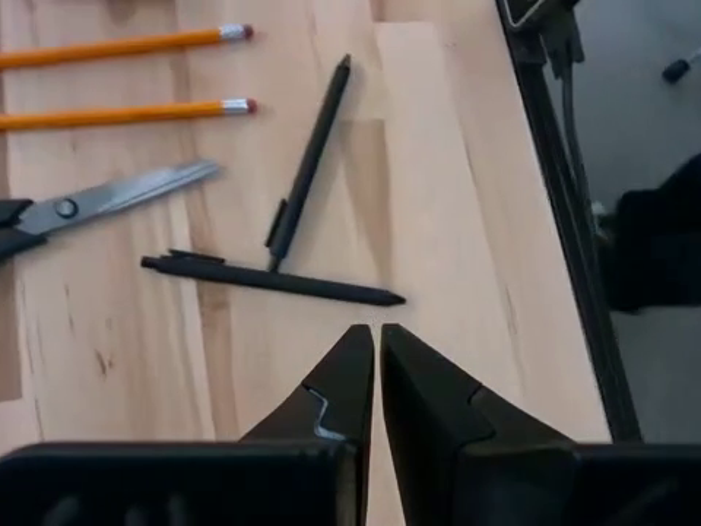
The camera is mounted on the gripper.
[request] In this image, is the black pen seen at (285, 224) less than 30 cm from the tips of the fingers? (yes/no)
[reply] Yes
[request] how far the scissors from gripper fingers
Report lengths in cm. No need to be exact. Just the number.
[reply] 22
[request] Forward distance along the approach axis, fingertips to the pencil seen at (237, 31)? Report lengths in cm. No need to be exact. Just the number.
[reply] 21
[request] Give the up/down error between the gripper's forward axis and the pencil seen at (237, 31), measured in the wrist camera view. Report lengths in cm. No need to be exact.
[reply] up by 9
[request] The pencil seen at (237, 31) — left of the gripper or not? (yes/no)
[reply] Yes
